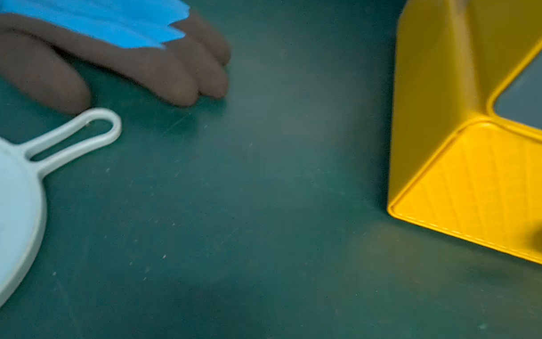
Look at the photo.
The distance between the lens and the spot at <459, 195> is 6.0in.
Comparing the spot at <77, 7> and the spot at <102, 264>, the more distant object is the spot at <77, 7>.
Of the spot at <145, 249> and the spot at <378, 1>, the one farther from the camera is the spot at <378, 1>.
The spot at <459, 195> and the spot at <539, 231> sit about 2.0in from each other.
